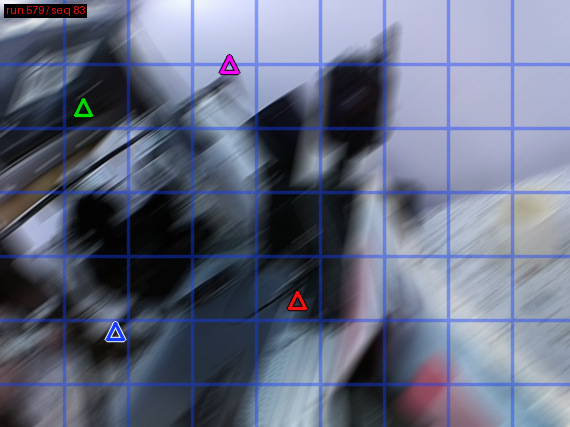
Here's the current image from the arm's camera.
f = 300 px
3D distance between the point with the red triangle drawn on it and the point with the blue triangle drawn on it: 629 millimetres
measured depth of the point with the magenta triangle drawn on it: 590 millimetres
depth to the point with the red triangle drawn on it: 562 millimetres
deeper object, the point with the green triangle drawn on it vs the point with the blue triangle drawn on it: the point with the green triangle drawn on it
